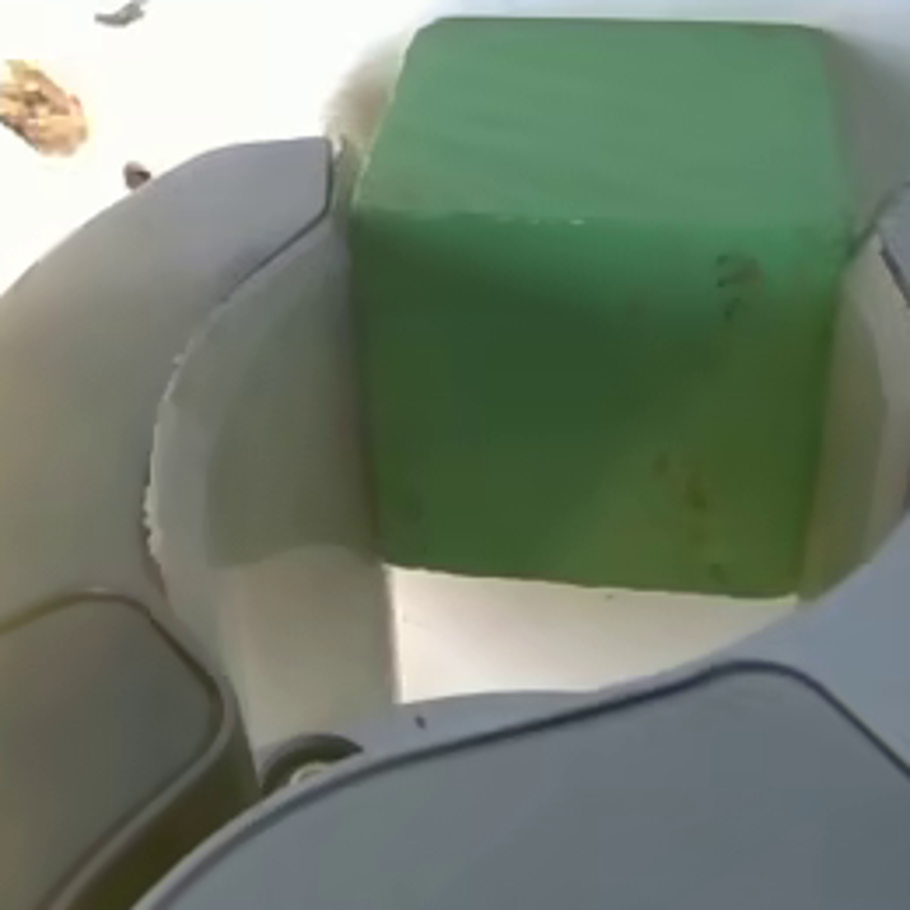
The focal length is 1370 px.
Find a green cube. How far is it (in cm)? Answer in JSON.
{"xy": [603, 215], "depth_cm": 10.5}
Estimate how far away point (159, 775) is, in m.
0.065
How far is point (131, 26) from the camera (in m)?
0.149
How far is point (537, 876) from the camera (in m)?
0.056
